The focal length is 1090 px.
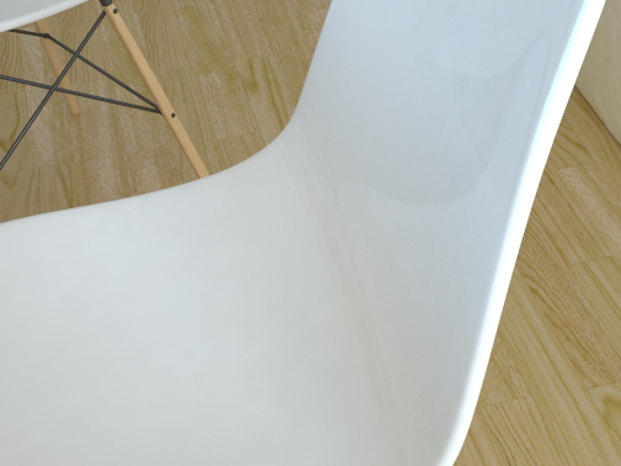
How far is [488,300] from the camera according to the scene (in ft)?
2.21

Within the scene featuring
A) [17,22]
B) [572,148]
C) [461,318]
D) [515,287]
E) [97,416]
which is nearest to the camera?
[461,318]

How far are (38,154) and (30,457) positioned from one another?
3.62 feet

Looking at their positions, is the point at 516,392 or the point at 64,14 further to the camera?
the point at 64,14

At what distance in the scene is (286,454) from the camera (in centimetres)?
84

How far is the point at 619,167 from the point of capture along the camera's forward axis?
1.82 metres

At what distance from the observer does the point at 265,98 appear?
199cm

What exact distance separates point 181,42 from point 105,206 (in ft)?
3.76

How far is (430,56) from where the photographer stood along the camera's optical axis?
83cm

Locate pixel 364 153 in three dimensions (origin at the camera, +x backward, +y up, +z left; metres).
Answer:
(-0.94, 0.07, -0.05)

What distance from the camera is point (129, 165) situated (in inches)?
72.8

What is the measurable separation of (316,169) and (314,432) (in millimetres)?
267

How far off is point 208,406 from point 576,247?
0.93m

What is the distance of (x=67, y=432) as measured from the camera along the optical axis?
0.87 m

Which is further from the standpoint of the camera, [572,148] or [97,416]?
[572,148]

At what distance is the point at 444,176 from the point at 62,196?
1.10m

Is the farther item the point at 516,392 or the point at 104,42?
the point at 104,42

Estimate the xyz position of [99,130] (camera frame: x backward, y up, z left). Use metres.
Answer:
(-1.93, 0.18, 0.36)

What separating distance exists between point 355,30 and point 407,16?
0.08m

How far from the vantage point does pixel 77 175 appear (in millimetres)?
1832

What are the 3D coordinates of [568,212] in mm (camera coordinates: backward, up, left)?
(-1736, 33, -417)

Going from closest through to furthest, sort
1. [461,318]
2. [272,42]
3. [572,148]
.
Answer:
[461,318] < [572,148] < [272,42]

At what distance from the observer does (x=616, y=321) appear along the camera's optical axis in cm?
156
